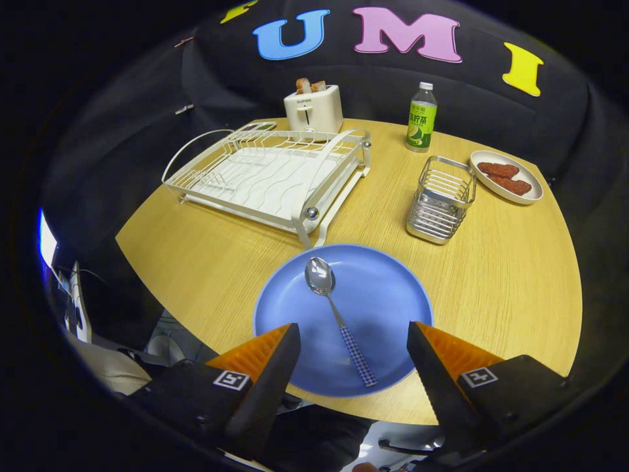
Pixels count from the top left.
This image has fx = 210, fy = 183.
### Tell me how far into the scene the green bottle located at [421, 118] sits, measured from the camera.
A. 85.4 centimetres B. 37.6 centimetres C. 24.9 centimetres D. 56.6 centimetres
B. 37.6 centimetres

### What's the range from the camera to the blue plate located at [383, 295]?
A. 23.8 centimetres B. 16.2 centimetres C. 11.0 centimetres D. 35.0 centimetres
A. 23.8 centimetres

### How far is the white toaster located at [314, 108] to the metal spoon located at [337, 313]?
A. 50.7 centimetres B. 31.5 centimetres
A. 50.7 centimetres

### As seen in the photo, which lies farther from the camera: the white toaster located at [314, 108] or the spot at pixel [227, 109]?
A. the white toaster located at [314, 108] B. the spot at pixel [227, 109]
B. the spot at pixel [227, 109]

